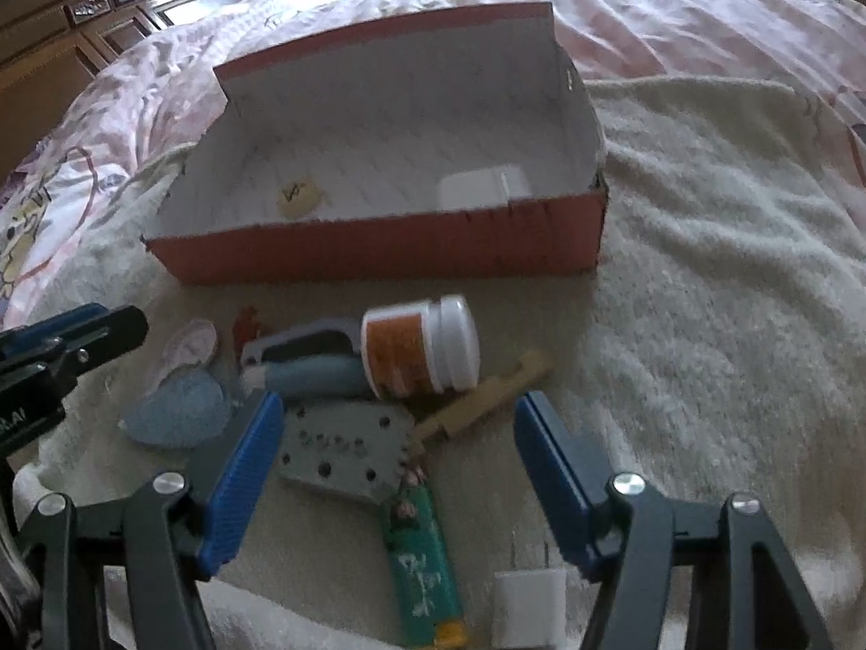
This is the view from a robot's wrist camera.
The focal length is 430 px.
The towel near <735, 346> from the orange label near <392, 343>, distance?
0.163 metres

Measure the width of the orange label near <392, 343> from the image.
0.024 metres

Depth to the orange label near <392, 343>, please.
0.169 metres

